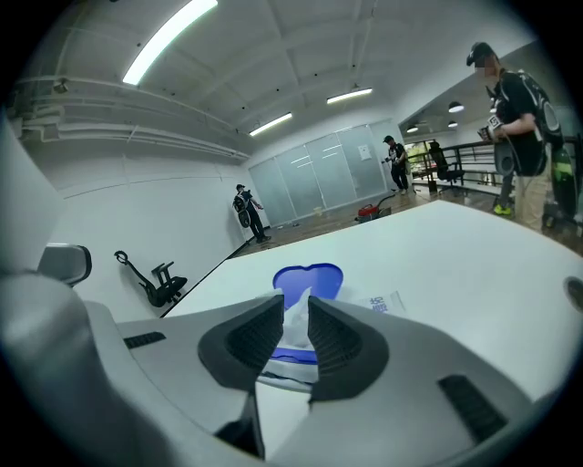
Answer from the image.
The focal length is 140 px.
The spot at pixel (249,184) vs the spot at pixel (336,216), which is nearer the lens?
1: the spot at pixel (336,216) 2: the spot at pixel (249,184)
1
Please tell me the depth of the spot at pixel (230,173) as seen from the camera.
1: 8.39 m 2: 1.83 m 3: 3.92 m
3
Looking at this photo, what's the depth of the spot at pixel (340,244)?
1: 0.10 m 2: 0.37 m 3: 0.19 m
2
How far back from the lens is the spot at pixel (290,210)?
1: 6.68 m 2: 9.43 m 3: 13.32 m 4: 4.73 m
4
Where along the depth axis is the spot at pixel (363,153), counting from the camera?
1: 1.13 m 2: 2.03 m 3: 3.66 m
3
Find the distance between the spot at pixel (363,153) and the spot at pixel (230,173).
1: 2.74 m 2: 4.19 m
2
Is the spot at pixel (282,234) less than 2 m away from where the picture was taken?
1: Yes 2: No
2
